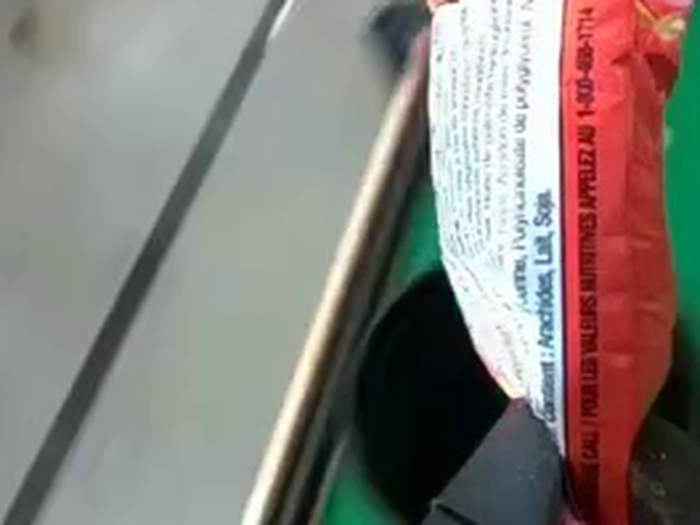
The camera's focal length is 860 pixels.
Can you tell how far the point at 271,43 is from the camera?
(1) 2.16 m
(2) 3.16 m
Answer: 1
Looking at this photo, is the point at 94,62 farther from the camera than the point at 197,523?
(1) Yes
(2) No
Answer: 1
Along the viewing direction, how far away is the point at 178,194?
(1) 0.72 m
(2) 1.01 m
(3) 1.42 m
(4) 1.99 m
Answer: 4
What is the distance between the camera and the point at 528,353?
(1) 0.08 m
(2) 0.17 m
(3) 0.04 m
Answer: 1
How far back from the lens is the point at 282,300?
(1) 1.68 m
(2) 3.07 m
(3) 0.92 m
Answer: 1
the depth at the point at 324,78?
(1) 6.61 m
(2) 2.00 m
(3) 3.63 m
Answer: 2
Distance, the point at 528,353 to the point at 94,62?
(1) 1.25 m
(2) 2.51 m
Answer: 2
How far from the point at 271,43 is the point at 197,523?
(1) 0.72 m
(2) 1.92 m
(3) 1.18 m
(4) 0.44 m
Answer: 3
